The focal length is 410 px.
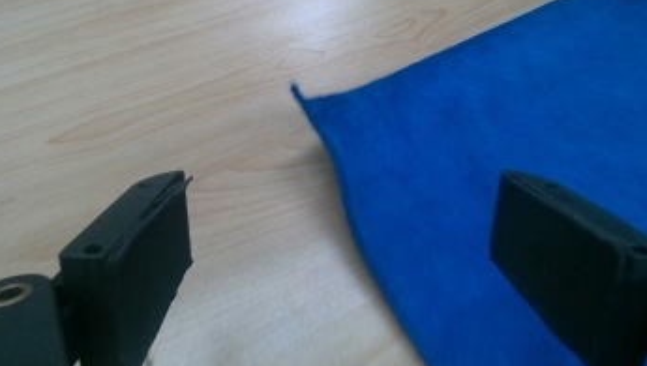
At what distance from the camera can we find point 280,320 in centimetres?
16.1

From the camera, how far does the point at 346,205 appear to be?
0.623 feet

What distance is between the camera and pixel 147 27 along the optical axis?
0.24 metres

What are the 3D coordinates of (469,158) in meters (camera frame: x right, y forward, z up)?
(0.075, 0.214, 0.013)

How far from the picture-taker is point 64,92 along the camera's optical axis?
0.20 m

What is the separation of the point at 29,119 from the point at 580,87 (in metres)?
0.31

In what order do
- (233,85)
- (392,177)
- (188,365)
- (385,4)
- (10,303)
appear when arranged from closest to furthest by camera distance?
(10,303) < (188,365) < (392,177) < (233,85) < (385,4)

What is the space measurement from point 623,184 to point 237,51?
22.0 centimetres

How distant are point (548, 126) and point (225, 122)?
0.582 ft

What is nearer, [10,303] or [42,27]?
[10,303]

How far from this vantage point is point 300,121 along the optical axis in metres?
0.21

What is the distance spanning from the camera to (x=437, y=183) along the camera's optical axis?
20.3cm

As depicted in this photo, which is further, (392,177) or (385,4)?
(385,4)

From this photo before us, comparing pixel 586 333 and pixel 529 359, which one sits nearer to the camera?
pixel 586 333

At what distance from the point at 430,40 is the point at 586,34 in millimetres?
110

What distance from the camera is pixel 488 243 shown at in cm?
19.1

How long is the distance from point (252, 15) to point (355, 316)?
19.3 cm

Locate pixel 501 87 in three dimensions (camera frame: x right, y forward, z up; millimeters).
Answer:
(104, 244, 56)

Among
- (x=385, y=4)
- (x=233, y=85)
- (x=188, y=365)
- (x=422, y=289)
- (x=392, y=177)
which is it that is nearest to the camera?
(x=188, y=365)

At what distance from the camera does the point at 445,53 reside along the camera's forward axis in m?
0.26

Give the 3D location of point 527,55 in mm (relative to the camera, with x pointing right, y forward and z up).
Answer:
(128, 262, 81)

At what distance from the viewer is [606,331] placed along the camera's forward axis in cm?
7.3

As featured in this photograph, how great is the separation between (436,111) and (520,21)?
11.4 cm
